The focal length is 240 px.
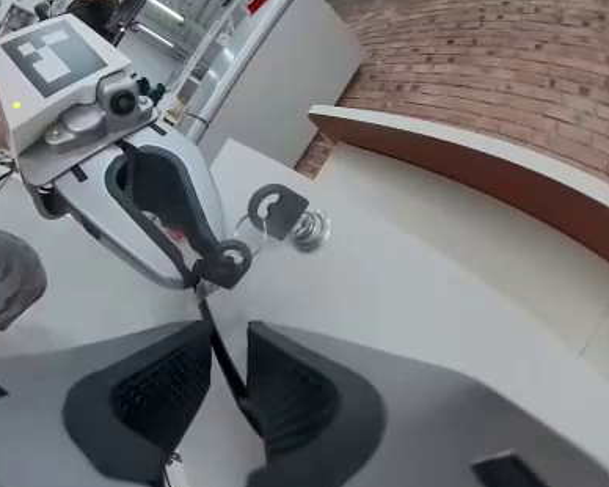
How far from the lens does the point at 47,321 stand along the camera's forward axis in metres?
0.397

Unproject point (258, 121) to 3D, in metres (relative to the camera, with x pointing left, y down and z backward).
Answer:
(0.187, -0.545, -0.967)

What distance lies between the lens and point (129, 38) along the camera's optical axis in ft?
11.837

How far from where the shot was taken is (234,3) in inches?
56.99

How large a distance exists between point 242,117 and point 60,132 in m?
0.972

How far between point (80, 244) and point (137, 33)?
698.4 cm

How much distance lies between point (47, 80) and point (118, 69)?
47 mm

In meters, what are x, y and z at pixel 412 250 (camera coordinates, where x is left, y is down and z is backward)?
(-0.099, 0.008, -0.224)

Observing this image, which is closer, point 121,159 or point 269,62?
point 121,159

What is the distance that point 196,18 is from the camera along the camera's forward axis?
3.463 metres

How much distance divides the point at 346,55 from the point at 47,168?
1380 millimetres

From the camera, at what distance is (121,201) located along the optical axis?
0.105 metres

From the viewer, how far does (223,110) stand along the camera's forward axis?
84.9 centimetres

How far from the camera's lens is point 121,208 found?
10.4 centimetres

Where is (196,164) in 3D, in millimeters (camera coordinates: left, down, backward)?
(75, -56, -150)

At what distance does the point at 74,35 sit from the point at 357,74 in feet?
4.866

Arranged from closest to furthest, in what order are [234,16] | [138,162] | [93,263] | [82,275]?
[138,162] → [82,275] → [93,263] → [234,16]

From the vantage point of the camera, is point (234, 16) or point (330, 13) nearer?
point (330, 13)

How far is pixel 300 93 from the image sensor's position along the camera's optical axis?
101.0 cm

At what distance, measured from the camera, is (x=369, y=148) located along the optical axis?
0.910 ft

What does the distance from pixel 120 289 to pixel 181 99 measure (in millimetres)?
1892

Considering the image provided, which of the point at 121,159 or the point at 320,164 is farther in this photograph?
the point at 320,164

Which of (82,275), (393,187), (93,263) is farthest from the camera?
(93,263)
